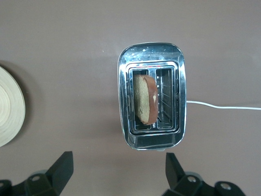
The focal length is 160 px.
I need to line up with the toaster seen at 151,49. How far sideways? Right 5.6cm.
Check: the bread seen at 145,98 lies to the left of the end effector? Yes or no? No.
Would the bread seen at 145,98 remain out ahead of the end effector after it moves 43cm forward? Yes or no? No.
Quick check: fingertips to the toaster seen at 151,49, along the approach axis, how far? 19.8cm.
